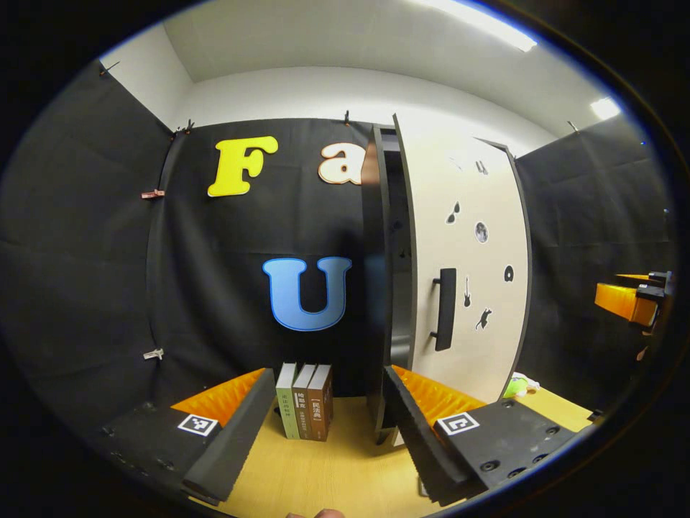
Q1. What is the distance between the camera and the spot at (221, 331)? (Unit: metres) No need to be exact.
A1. 0.72 m

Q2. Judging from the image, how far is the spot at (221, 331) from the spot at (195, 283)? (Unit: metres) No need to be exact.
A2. 0.22 m

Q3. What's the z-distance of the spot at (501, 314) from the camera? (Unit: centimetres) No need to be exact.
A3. 44 cm

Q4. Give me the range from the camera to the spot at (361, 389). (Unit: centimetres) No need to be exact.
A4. 81 cm

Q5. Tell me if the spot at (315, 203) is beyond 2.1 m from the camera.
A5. No

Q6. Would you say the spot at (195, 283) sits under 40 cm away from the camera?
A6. No

